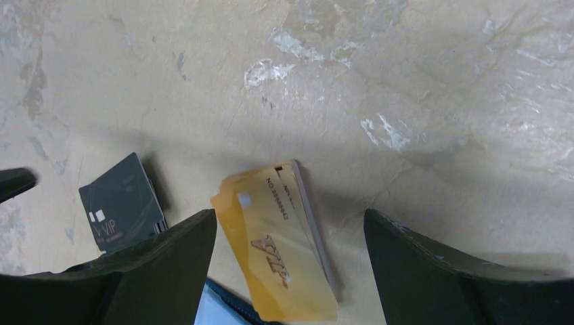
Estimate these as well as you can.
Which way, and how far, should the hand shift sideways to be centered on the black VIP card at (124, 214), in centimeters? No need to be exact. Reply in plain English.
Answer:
To be in line with the black VIP card at (124, 214), the fingertips should slide 13 cm to the left.
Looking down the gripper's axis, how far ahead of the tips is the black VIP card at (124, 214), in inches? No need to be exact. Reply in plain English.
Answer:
Along the tool axis, the black VIP card at (124, 214) sits beyond the tool tip by 2 in.
